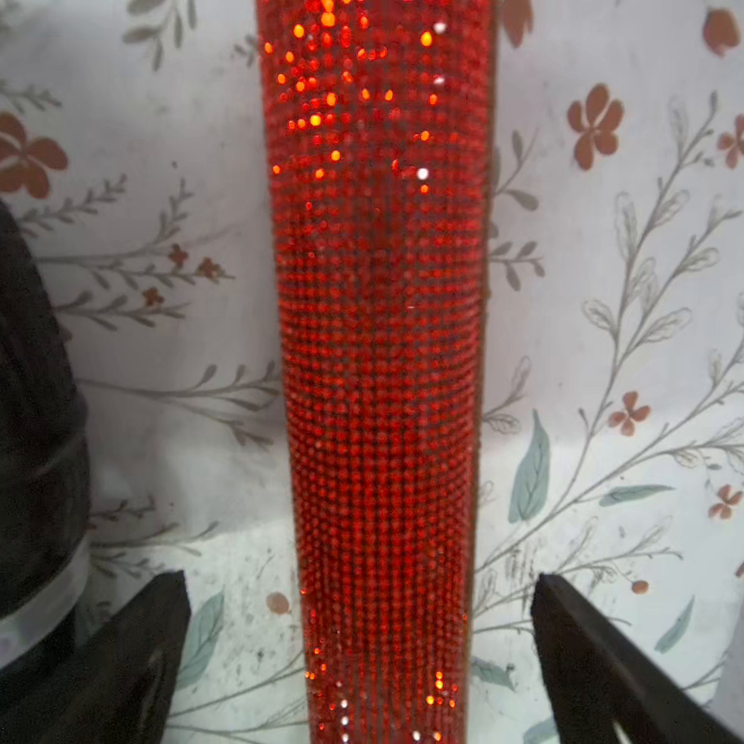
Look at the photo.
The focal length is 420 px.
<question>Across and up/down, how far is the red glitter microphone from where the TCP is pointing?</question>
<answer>Right 0.2 centimetres and up 9.8 centimetres.</answer>
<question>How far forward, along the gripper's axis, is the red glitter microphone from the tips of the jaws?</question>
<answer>2.1 centimetres.</answer>
